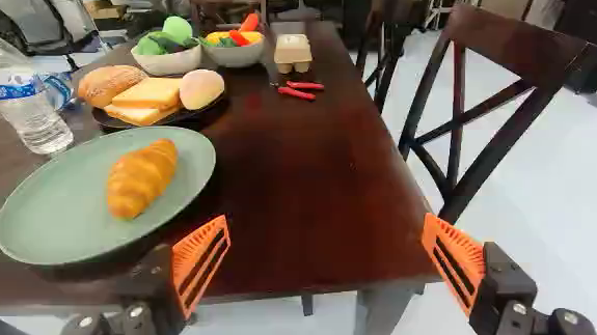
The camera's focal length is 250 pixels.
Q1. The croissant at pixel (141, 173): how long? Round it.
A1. 12 centimetres

